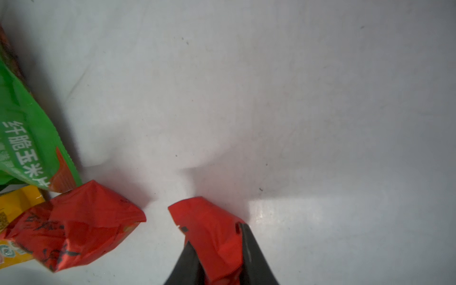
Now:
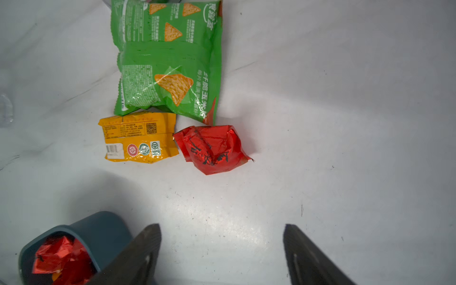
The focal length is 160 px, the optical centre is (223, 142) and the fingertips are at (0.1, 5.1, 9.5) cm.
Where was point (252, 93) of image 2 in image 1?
[106, 118]
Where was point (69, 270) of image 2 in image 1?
out of view
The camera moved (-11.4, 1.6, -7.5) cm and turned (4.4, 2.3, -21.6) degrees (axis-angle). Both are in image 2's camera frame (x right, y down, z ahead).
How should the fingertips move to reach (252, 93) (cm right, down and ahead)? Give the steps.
Same point in image 1: (106, 118)
Lens distortion: small
Without the rotation = (106, 118) rotated by (-4.4, -2.3, 21.6) degrees = (113, 87)
Disparity in x = 113 - 252 = -139 px
Pixels from centre = 113 - 223 = -110 px
Depth = (focal length × move right - pixels from centre × move ahead) / disparity = (160 × (-11.4) - (-110) × (-7.5)) / (-139) = (-1824 - 825) / (-139) = -2649 / (-139) = 19.1 cm
Right of the camera ≈ 3.4 cm
Down from the camera ≈ -5.4 cm
From the fingertips = (right, down, depth) - fingertips = (3.4, -5.4, 19.1) - (0.1, 5.1, 9.5) = (3.3, -10.5, 9.6) cm
Between the fingers? no
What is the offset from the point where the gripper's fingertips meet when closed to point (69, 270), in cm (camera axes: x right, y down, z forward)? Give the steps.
Same point in image 1: out of view, so can't triangulate
Estimated depth ≈ 20.8 cm
Right of the camera ≈ -20.1 cm
Down from the camera ≈ 15.7 cm
From the fingertips = (right, down, depth) - fingertips = (-20.1, 15.7, 20.8) - (0.1, 5.1, 9.5) = (-20.2, 10.6, 11.3) cm
Between the fingers? no
